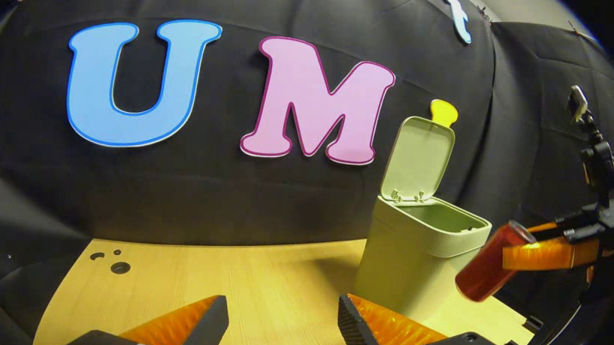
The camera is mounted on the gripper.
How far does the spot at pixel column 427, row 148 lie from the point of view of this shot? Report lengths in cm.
Roughly 49.6 cm.
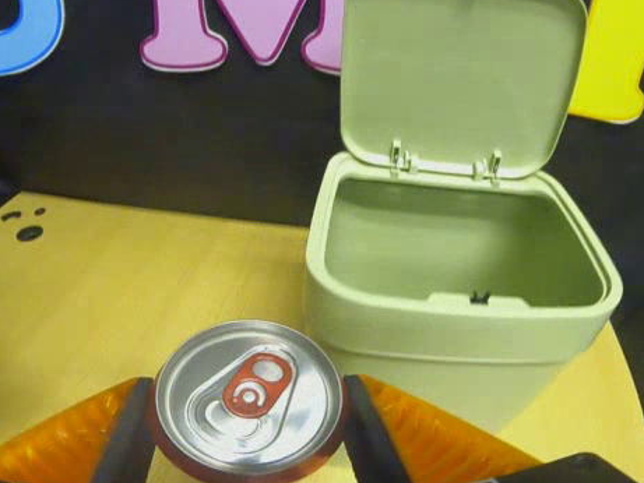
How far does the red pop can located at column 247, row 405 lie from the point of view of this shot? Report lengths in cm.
Roughly 12.3 cm.
